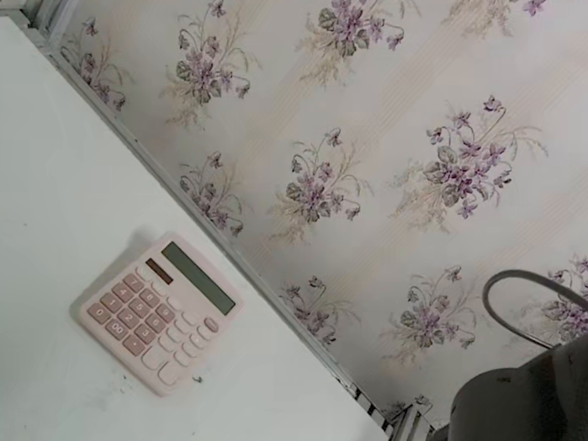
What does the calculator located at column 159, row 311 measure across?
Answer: 12.5 cm
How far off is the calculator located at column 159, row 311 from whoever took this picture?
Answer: 58.9 cm
